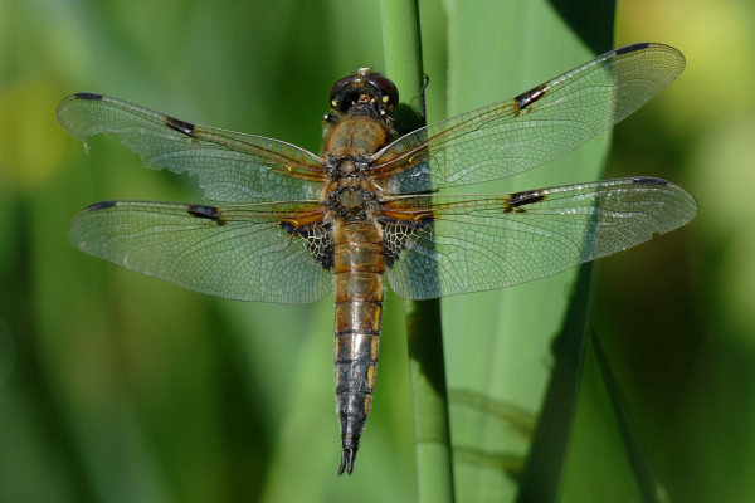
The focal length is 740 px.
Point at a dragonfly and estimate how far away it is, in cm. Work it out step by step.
Pixel: (384, 204)
Edges: (72, 239), (681, 189)
Size in the image = sqrt((681 - 72)^2 + (239 - 189)^2) = 611 px
Physical size: about 7.0 cm
Distance from the camera = focal length * physical size / size in the image = 740 * 7.0 / 611 = 8.5 cm
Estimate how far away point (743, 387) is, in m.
0.090
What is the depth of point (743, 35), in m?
0.108
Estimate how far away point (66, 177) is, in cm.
10.0
